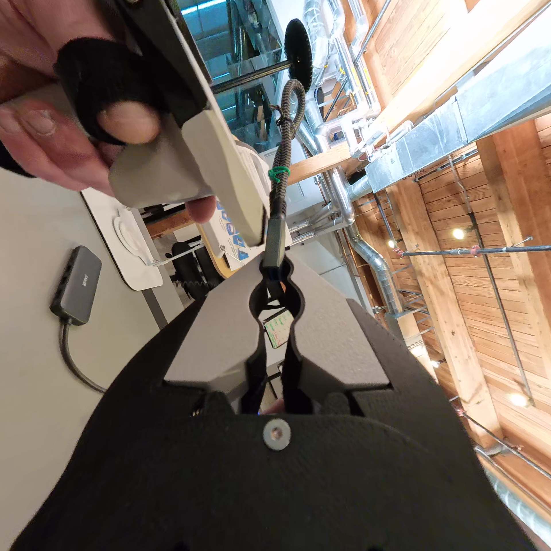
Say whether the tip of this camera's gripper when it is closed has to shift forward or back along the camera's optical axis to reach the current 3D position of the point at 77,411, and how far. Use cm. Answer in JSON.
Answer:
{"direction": "forward", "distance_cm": 7.6}

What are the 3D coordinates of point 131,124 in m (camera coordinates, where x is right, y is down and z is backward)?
(-0.055, -0.057, -0.088)

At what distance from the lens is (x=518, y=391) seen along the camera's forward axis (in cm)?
289.4

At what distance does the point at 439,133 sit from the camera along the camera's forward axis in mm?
1652

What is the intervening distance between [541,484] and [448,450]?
16.518 feet

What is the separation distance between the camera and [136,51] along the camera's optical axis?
8.8 cm

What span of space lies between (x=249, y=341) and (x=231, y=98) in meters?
6.235

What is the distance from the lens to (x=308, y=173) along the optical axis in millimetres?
2809

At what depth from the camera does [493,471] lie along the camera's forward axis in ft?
9.550

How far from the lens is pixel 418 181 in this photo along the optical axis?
3.047 metres

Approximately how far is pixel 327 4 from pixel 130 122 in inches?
149.08

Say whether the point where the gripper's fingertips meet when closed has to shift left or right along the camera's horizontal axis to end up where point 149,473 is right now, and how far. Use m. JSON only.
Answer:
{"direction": "left", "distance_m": 0.024}

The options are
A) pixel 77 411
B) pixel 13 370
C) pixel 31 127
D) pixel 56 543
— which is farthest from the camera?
pixel 77 411

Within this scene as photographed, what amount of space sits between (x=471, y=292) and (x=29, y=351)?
12.692 feet

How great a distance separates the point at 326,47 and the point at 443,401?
3677 millimetres

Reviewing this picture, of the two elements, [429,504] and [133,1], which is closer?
[429,504]

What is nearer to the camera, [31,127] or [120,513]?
[120,513]

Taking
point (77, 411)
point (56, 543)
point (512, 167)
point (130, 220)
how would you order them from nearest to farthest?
1. point (56, 543)
2. point (77, 411)
3. point (130, 220)
4. point (512, 167)

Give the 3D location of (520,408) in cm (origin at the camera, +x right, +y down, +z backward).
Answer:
(314.5, 171.0, -297.1)

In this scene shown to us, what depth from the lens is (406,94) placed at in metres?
2.078

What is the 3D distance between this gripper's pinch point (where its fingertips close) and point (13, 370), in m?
0.240

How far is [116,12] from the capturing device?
0.085 metres

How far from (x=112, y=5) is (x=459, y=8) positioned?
2807 millimetres

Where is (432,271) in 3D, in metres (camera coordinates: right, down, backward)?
(2.118, -0.052, -3.127)

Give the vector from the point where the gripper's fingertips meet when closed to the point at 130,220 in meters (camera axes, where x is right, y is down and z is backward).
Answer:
(-0.328, -0.109, -0.368)

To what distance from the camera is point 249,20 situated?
4161mm
